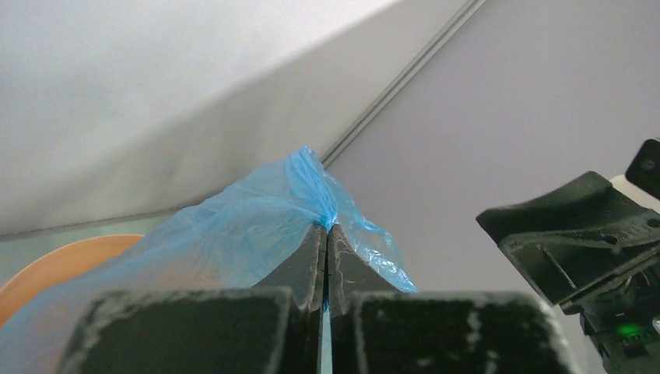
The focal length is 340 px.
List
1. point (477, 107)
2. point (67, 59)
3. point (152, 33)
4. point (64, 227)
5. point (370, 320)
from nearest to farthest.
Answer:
point (370, 320), point (67, 59), point (152, 33), point (64, 227), point (477, 107)

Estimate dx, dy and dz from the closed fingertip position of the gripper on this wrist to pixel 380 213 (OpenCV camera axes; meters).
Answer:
(0.146, 0.055, 0.829)

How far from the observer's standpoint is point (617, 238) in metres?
0.243

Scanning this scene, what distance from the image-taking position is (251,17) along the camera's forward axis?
487 millimetres

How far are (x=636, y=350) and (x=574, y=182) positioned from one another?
16.5 centimetres

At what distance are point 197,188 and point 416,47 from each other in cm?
65.2

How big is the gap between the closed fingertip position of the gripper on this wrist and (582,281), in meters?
0.228

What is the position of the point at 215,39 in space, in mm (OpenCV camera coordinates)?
(-166, -214, 478)

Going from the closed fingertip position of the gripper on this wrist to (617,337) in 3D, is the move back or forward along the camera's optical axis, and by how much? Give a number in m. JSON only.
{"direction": "forward", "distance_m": 0.156}

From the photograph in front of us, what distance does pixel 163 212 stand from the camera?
729 millimetres

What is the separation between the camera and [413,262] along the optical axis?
3.046 ft

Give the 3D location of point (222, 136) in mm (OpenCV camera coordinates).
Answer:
(-218, -102, 664)

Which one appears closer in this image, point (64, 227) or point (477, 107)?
point (64, 227)

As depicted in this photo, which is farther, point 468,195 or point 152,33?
point 468,195

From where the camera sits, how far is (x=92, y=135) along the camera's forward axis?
473 mm

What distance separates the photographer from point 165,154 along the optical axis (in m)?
0.600

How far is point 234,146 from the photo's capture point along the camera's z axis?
71.9 cm

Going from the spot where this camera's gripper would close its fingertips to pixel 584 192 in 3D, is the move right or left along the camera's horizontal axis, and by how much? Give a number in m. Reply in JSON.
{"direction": "right", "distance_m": 0.209}

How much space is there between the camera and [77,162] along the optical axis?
0.493 metres

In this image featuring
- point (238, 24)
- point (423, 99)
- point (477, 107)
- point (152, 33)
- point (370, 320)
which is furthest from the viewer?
point (423, 99)

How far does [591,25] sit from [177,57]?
0.821 metres

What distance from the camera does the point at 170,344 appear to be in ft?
0.102

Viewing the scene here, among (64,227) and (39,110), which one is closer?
(39,110)

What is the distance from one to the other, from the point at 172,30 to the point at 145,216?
418 millimetres

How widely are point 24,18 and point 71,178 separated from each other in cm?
26.5

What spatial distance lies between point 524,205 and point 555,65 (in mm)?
654

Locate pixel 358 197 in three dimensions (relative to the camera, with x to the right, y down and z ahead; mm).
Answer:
(81, 28, 1018)
